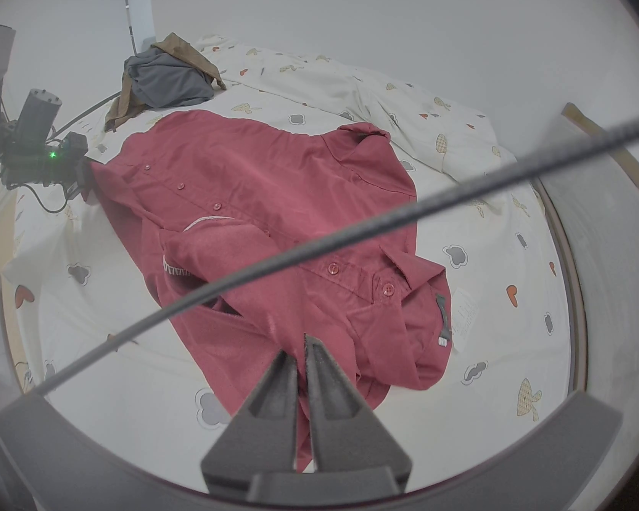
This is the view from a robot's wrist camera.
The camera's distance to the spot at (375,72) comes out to 64 cm.
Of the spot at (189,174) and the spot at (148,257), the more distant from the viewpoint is the spot at (189,174).
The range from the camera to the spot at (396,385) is 16 cm.
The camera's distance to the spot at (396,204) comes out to 30 cm.
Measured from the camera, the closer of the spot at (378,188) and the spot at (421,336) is the spot at (421,336).
